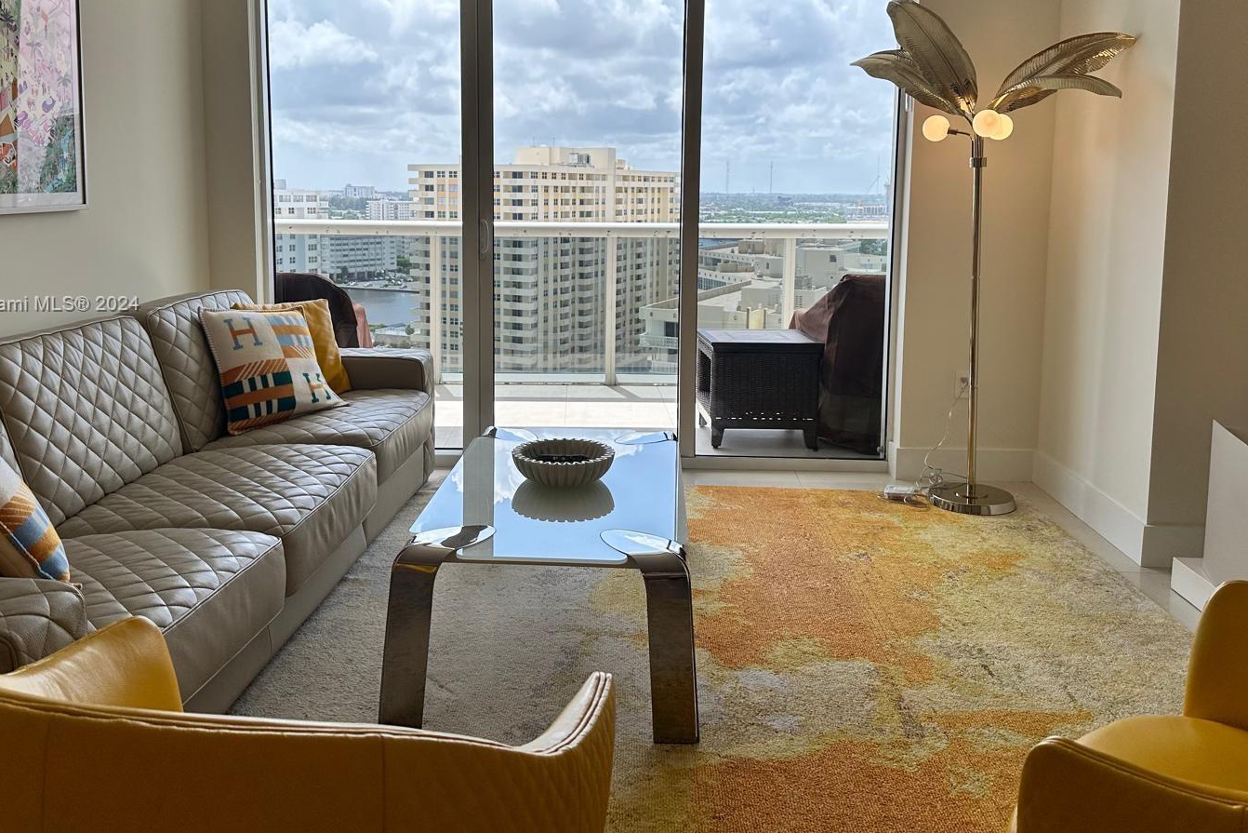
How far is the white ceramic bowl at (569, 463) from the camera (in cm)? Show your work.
Opposite edges: (513, 461), (613, 461)
True size ≈ 27.1 cm
Size in the image = 613 − 513 = 100 px
Focal length ≈ 1020 px
Depth = focal length × true size / size in the image = 1020 × 27.1 / 100 = 276.4 cm
